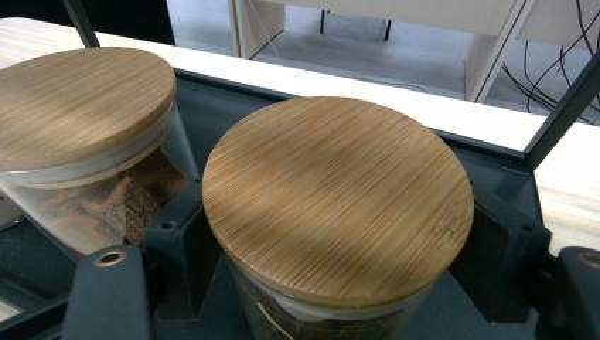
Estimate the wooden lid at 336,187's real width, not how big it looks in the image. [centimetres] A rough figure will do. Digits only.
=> 6
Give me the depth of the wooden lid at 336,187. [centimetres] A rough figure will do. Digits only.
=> 6
